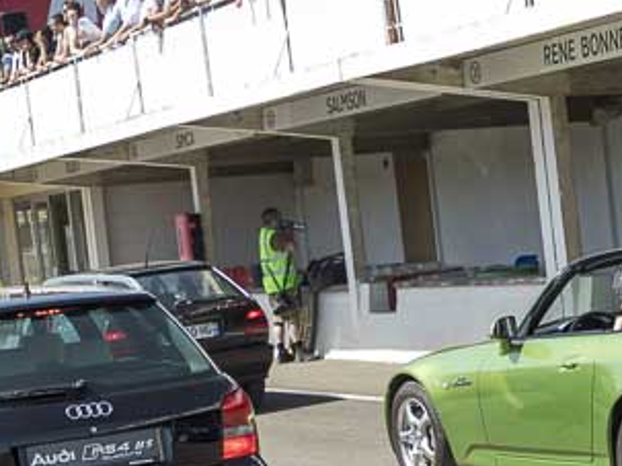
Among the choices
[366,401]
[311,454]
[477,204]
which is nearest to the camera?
[311,454]

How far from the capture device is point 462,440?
9.55m

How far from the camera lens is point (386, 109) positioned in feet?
67.6

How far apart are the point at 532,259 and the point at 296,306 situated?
3776 millimetres

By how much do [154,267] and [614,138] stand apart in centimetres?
952

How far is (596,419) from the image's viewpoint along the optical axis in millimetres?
8262

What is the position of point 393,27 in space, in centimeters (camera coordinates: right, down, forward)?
(82, -205, 1662)

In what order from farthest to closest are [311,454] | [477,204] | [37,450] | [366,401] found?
[477,204]
[366,401]
[311,454]
[37,450]

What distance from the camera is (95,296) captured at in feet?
24.9

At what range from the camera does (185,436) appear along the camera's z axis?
23.2 ft

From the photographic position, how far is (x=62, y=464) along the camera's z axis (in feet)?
22.3

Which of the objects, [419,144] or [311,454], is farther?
[419,144]

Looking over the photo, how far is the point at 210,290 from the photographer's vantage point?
16544 mm

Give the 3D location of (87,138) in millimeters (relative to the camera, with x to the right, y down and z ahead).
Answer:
(-3276, -1380, 24401)

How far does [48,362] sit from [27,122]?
20.6 meters

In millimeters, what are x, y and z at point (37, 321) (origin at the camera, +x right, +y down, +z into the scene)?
(-1212, 393, 7376)

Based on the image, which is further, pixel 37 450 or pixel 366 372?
pixel 366 372

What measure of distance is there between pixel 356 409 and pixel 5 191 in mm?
22889

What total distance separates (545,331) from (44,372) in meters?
3.19

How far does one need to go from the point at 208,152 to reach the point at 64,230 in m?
10.7

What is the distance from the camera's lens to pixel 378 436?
13.2 metres

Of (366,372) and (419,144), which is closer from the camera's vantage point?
(366,372)

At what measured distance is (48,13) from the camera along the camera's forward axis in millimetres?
34731
